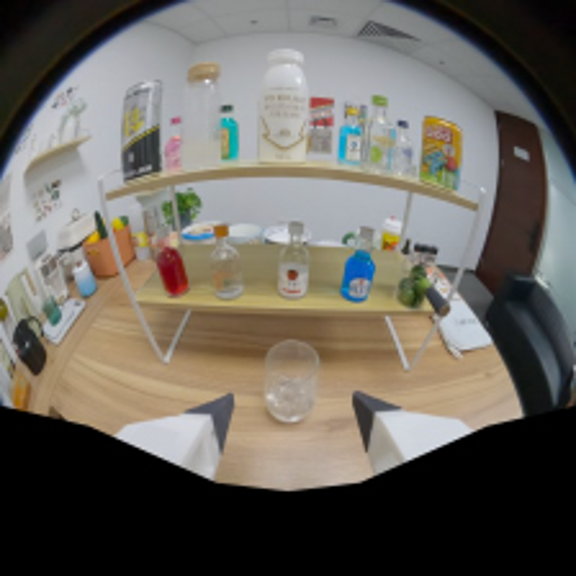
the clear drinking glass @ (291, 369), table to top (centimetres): 13
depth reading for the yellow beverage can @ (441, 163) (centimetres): 17
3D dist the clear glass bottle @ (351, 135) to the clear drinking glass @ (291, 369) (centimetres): 35
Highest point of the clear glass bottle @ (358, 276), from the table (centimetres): 25
